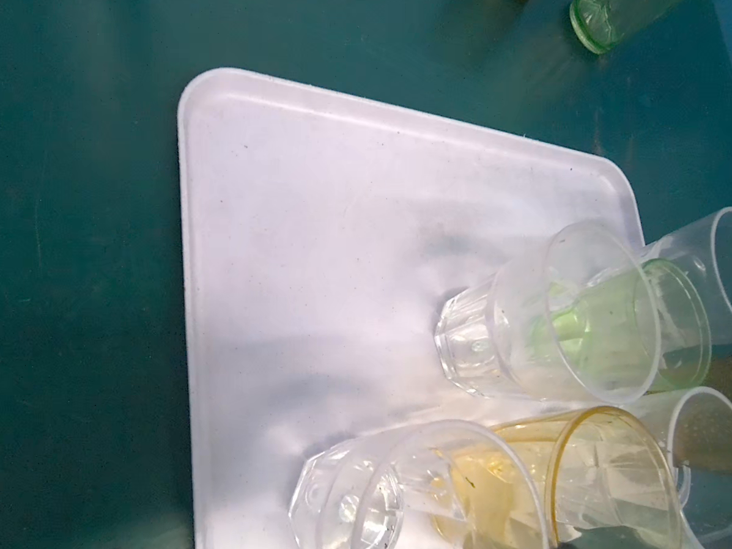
(1) How much distance lies between the surface at (643, 195) and the surface at (107, 362), point to point? No need to be exact.
Solution: Close to 47 cm.
(2) Find the distance between the surface at (473, 345) and the camera. No need to be exact.
Solution: It's 25 cm away.
(3) What's the z-distance of the surface at (150, 507) from the camera? No need to be exact.
Solution: 16 cm or so.
(4) Estimate depth: the surface at (534, 468). No need to be exact.
Solution: Depth: 18 cm.
(5) Based on this photo, what's the distance between the surface at (473, 345) and the surface at (102, 79)? No need to be exact.
Solution: Best guess: 24 cm.
(6) Could you figure out which of the surface at (643, 195) and the surface at (107, 362) is farther away?
Solution: The surface at (643, 195) lies farther out.
(7) Given the surface at (5, 505) and the surface at (102, 79), return the one closer to the camera.
Solution: It's the surface at (5, 505).
(8) I need the actual distance from the surface at (534, 468) to the surface at (5, 505), not the on-screen one. No need to be exact.
Solution: They're about 22 cm apart.
